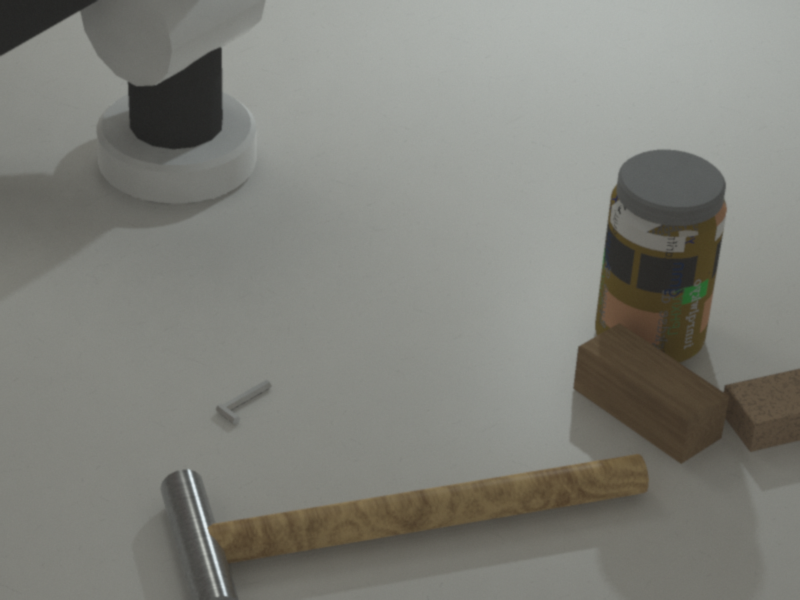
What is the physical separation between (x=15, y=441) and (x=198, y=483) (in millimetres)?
137

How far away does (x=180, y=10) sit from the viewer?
1.467 metres

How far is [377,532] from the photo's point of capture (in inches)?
50.33

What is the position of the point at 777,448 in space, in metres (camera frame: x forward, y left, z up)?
(1.374, -0.245, -0.096)

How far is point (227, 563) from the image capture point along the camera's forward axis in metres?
1.244

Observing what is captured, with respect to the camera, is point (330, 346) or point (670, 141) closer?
point (330, 346)

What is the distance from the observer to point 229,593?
1.218 meters

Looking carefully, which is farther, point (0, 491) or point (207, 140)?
point (207, 140)

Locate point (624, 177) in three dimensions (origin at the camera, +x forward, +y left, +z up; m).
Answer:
(1.377, -0.146, 0.080)

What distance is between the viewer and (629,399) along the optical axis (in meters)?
1.370

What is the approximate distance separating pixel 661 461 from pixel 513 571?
143 millimetres

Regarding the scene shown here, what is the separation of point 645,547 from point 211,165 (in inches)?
17.93

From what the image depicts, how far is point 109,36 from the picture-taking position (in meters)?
1.505

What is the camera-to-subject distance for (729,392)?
1.381 m

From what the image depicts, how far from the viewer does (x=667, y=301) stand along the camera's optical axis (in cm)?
139.3

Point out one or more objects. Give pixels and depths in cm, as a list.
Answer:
- hammer (373, 515): 127.6 cm
- jar (663, 250): 136.8 cm

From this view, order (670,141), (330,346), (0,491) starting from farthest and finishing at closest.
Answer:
1. (670,141)
2. (330,346)
3. (0,491)

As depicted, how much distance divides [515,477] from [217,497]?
185 mm
